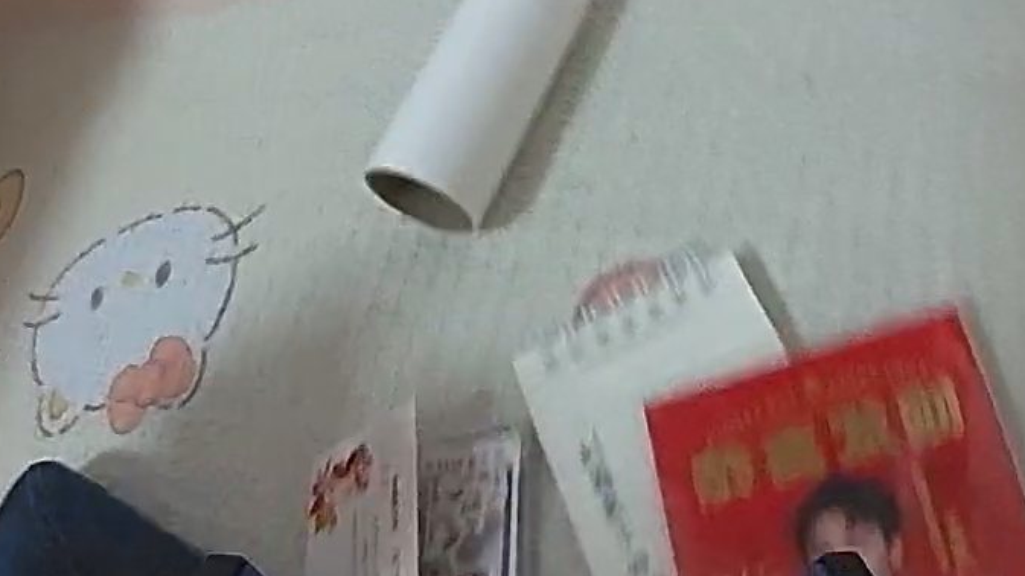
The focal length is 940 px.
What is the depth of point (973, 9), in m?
0.283
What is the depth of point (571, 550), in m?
0.250
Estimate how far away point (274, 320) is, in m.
0.346
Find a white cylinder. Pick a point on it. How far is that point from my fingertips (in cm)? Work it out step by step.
Where the fingertips would meet: at (533, 572), depth ≈ 12.9 cm
White cylinder: at (457, 130), depth ≈ 30.6 cm
Ahead = object depth − fingertip depth = 30.6 − 12.9 = 17.7 cm
Right of the fingertips ≈ -2.4 cm
Down from the fingertips ≈ -9.7 cm
Total distance = √(ahead² + right² + down²) = √(17.7² + (-2.4)² + (-9.7)²) = 20.3 cm
